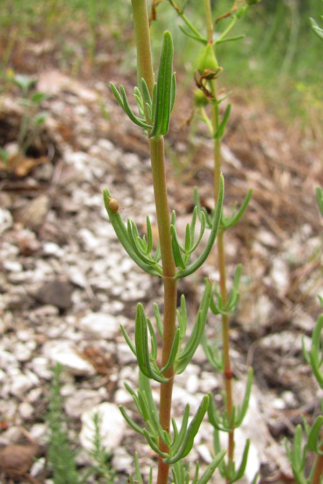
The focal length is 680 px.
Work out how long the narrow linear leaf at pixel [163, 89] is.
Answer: 1.9 cm, roughly.
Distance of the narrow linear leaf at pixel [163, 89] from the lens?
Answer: The depth is 12.0 cm.
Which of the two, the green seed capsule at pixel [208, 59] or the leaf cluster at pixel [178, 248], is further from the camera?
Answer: The green seed capsule is farther.
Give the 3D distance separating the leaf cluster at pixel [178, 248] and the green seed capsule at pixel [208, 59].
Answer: Around 5.2 cm.
